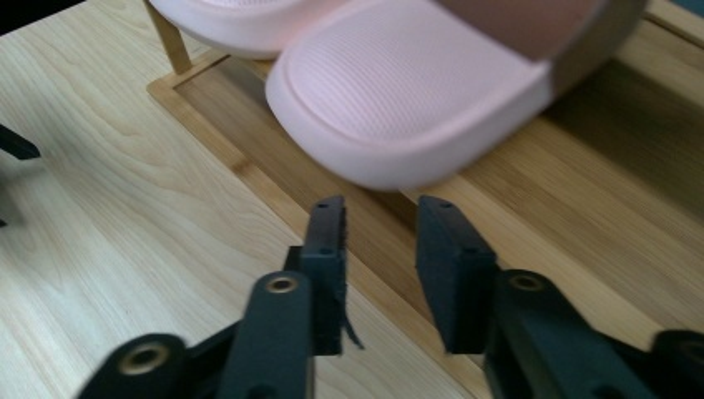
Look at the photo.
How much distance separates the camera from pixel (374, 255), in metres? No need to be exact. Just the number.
0.33
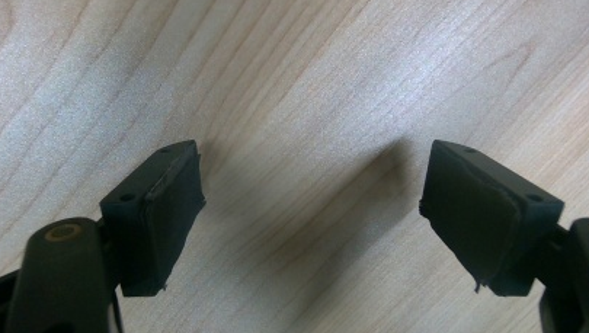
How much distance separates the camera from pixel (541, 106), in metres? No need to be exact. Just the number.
0.11
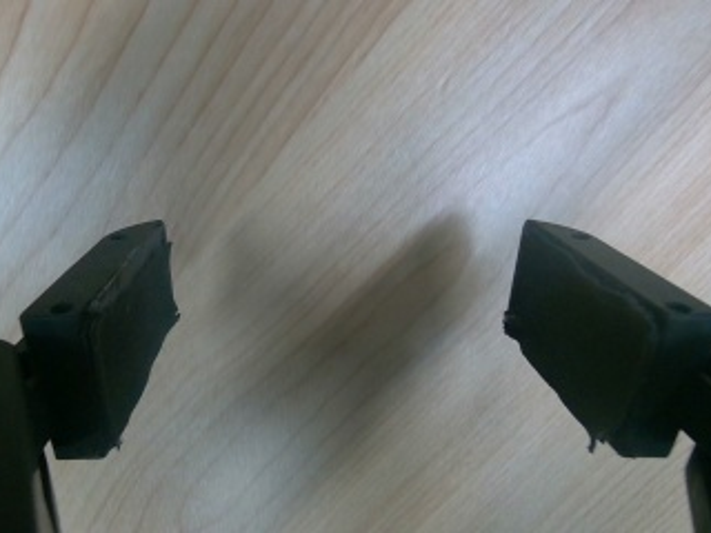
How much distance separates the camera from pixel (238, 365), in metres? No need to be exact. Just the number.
0.12
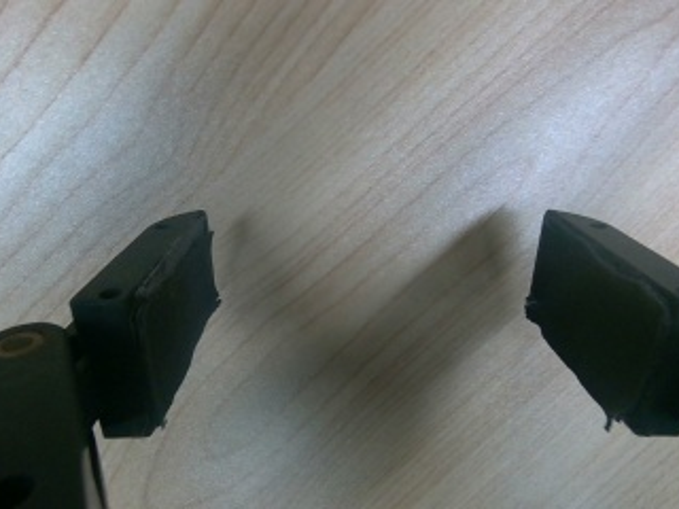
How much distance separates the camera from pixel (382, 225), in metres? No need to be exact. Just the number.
0.11
